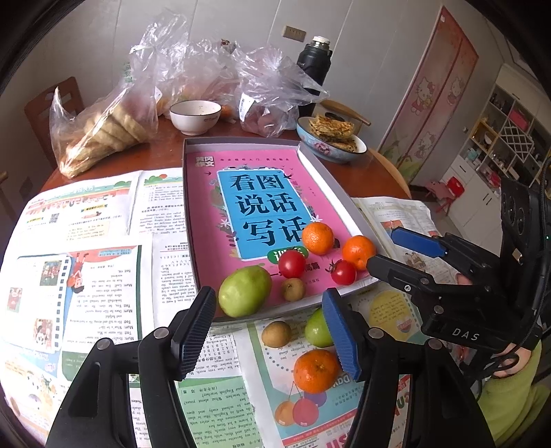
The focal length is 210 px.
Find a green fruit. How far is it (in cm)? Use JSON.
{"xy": [244, 291], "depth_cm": 16.3}
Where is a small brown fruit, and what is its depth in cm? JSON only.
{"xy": [294, 288], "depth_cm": 19.4}
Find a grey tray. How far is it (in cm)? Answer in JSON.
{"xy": [240, 142], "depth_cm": 35.3}
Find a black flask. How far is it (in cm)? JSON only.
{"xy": [314, 65], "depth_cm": 46.4}
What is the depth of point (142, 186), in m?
0.272
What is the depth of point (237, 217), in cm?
26.1
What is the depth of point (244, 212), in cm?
26.8
